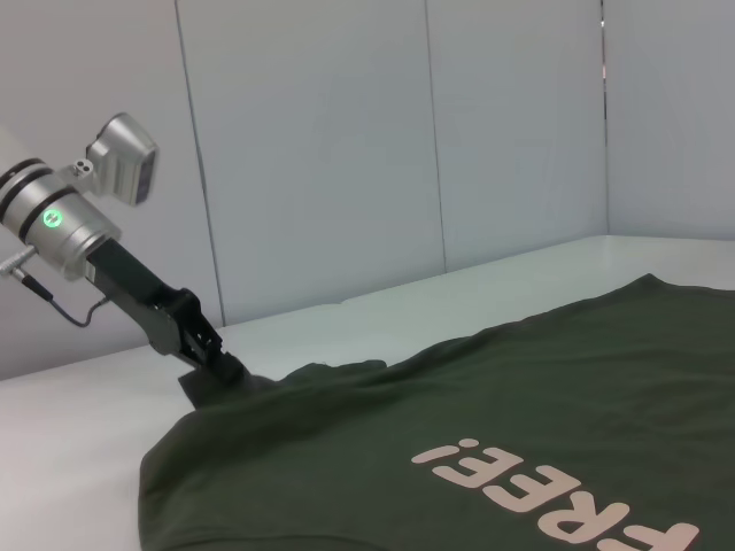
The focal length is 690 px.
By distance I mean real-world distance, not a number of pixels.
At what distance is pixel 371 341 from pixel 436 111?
47.3 centimetres

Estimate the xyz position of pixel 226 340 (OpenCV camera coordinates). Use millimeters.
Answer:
(-179, 75, 843)

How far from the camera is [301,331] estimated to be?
84.5 centimetres

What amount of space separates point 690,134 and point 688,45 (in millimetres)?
141

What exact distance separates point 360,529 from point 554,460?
13.6 centimetres

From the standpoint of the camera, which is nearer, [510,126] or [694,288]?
[694,288]

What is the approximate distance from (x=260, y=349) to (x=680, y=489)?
0.499 meters

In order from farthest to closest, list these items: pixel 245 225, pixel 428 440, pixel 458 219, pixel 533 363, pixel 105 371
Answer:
pixel 458 219
pixel 245 225
pixel 105 371
pixel 533 363
pixel 428 440

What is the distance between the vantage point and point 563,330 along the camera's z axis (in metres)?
0.719

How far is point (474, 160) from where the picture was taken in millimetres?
1140

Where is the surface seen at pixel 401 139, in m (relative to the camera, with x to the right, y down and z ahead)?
(0.041, -0.211, 1.058)

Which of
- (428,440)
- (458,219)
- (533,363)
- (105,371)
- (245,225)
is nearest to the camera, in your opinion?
(428,440)

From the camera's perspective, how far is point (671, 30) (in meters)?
1.142

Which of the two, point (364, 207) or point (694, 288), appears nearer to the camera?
point (694, 288)

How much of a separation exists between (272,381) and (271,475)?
0.166 metres

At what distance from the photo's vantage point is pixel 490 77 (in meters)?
1.139

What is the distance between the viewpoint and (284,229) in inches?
38.00

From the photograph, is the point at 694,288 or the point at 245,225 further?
the point at 245,225

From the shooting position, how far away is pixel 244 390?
576 mm

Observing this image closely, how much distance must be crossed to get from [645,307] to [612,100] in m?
0.614

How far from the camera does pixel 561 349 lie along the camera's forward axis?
25.94 inches

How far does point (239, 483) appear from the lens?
444 millimetres

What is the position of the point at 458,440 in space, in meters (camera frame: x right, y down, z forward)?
(0.058, 0.112, 0.480)
